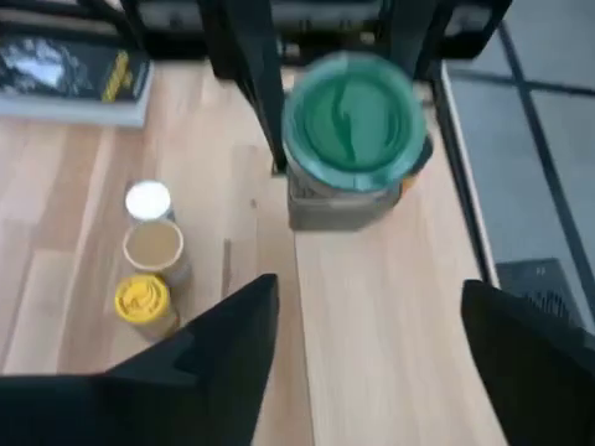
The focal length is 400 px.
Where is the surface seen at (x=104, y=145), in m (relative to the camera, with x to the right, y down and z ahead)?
(-0.271, -0.110, 0.595)

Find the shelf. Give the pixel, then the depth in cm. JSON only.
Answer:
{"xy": [358, 323], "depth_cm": 37.7}

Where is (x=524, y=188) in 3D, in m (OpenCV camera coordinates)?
(0.977, -0.147, 1.633)

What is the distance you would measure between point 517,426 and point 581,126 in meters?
2.309

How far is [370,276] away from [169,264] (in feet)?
0.666

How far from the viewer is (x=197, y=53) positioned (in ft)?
0.707

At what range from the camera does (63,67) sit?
2.031 ft

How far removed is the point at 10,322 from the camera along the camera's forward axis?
1.574ft

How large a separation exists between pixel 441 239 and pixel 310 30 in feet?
0.984

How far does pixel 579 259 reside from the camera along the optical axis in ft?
4.945

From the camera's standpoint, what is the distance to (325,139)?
0.403 feet

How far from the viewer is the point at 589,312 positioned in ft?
4.624

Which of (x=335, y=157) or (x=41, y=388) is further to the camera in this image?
(x=335, y=157)

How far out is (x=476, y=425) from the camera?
0.349m

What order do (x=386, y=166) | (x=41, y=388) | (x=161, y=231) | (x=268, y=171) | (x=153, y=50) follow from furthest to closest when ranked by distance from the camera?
(x=268, y=171)
(x=161, y=231)
(x=153, y=50)
(x=386, y=166)
(x=41, y=388)

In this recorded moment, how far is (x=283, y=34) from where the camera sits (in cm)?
20.2

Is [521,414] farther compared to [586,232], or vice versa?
[586,232]

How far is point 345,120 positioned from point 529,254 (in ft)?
5.388
